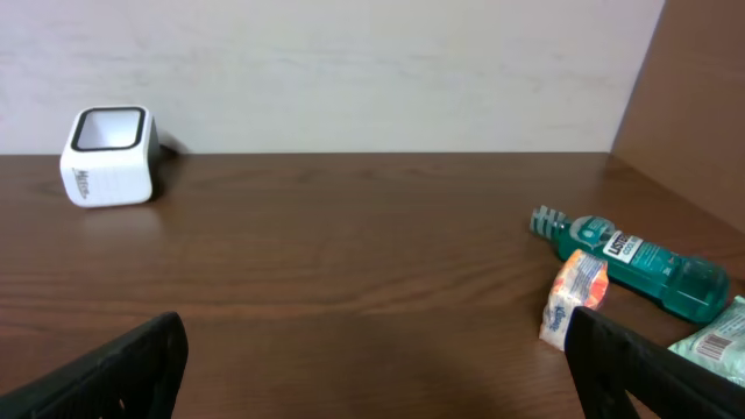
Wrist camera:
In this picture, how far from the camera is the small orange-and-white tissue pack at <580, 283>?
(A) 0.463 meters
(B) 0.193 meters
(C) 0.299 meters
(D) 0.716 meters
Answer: (C) 0.299 meters
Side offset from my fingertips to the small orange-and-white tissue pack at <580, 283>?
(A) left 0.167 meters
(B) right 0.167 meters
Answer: (B) right 0.167 meters
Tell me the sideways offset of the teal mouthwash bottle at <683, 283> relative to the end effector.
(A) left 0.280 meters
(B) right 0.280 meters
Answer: (B) right 0.280 meters
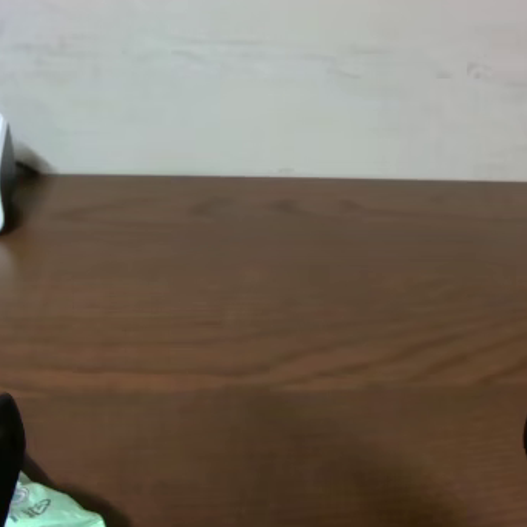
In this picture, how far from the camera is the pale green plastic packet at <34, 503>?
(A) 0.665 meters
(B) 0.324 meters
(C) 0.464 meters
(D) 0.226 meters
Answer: (D) 0.226 meters
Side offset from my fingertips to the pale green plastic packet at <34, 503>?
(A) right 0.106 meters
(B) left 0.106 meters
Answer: (B) left 0.106 meters
